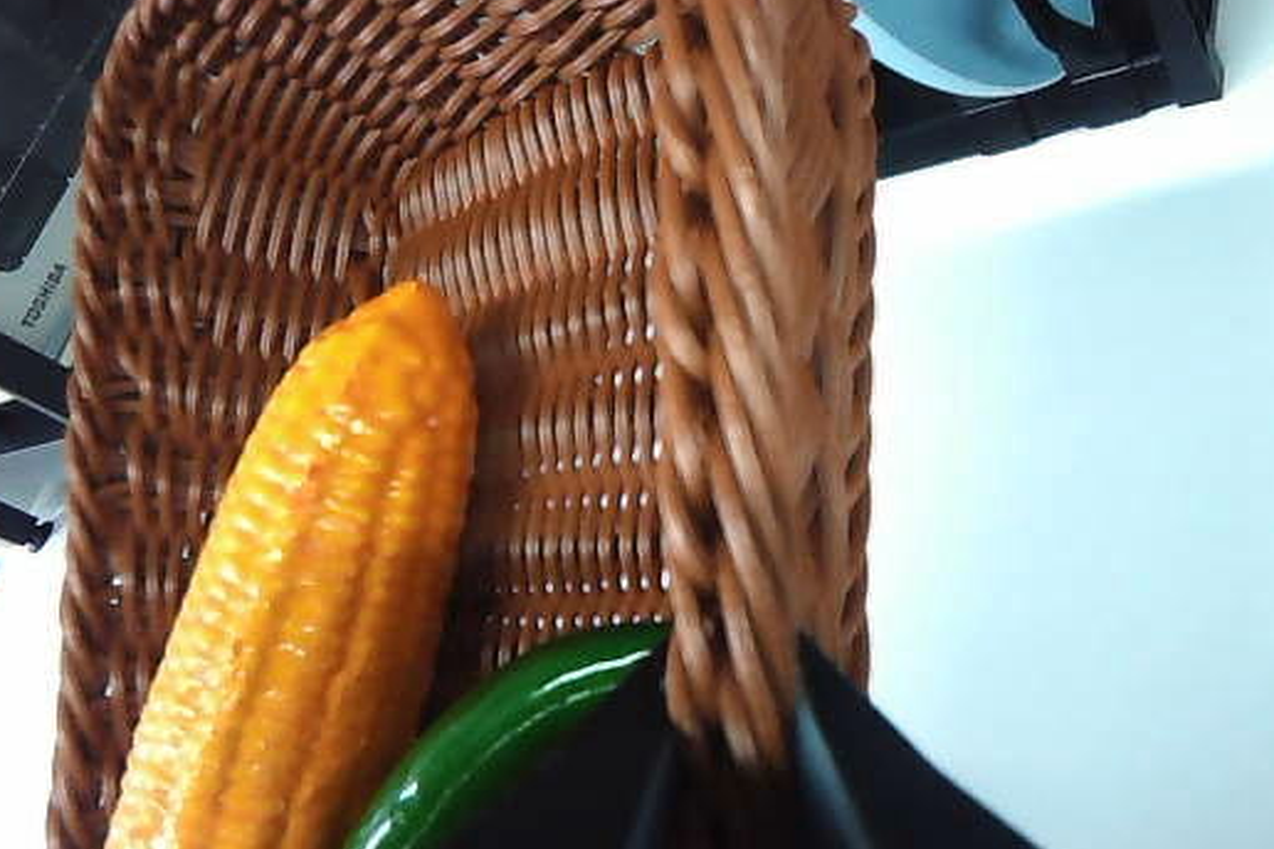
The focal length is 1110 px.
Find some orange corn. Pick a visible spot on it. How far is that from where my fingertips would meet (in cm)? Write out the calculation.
Where the fingertips would meet: pixel (734, 665), depth ≈ 13.4 cm
Orange corn: pixel (290, 687), depth ≈ 19.3 cm
Forward = object depth - fingertip depth = 19.3 - 13.4 = 5.9 cm
Right of the fingertips ≈ -7.7 cm
Down from the fingertips ≈ 1.5 cm
Total distance = sqrt(forward^2 + right^2 + down^2) = sqrt(5.9^2 + (-7.7)^2 + 1.5^2) = 9.8 cm
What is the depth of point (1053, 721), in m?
0.347
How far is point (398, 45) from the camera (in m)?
0.234
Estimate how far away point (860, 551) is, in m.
0.139
